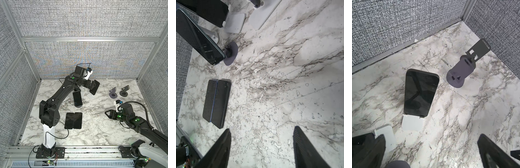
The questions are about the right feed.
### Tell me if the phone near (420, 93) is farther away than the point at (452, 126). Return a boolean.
False

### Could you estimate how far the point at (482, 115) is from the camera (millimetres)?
386 mm, roughly.

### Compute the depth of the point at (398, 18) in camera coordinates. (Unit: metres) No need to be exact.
It's about 0.34 m away.

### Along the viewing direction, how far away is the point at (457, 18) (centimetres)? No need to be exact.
Its depth is about 61 cm.

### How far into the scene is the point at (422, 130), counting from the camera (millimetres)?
It's about 308 mm away.

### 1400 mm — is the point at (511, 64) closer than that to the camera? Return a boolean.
True

